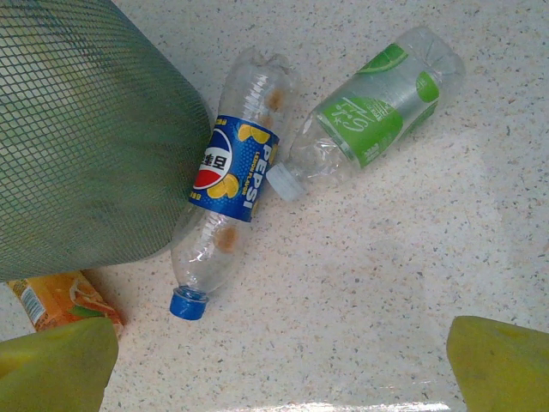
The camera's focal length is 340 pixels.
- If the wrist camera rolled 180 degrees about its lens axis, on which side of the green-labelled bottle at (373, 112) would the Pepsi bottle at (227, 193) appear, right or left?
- Right
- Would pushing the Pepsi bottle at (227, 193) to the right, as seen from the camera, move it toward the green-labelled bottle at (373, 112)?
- Yes
